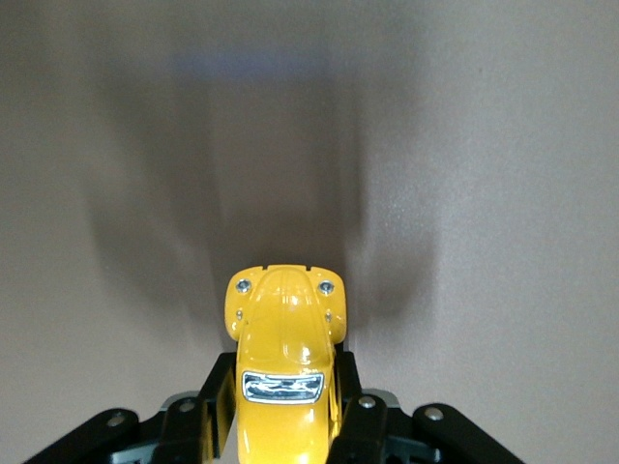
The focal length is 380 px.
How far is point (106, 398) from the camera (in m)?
0.179
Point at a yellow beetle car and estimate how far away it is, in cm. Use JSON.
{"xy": [284, 308], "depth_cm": 13.3}
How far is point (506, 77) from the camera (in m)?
0.128
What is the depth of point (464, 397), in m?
0.164
